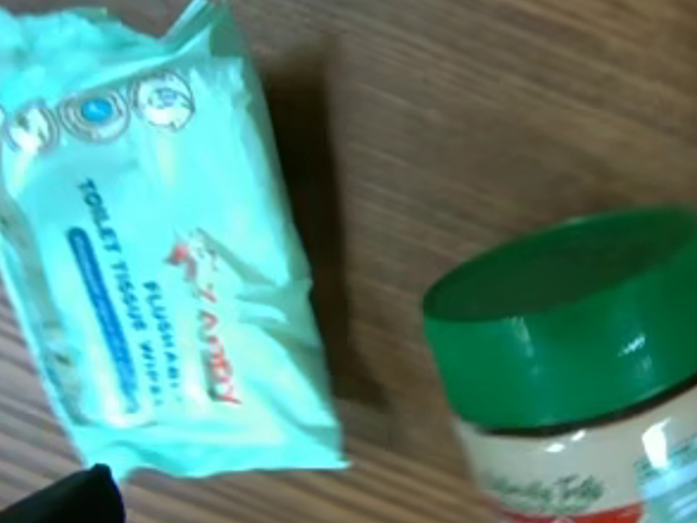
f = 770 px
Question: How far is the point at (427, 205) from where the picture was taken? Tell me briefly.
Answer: That's 205 mm.

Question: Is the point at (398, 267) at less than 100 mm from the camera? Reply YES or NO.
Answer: NO.

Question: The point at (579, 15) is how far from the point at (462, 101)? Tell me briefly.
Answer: Best guess: 36 mm.

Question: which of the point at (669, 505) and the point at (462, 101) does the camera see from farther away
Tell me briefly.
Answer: The point at (462, 101).

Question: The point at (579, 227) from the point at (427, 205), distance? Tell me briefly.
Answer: Best guess: 41 mm.

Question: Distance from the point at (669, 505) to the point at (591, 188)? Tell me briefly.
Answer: 85 mm

